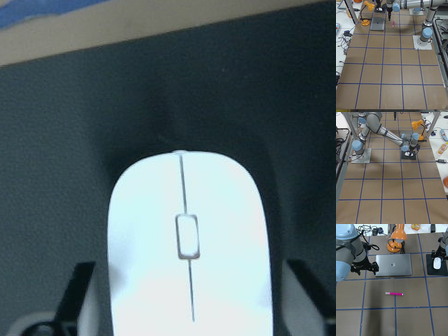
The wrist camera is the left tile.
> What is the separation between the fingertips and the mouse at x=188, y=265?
1 centimeter
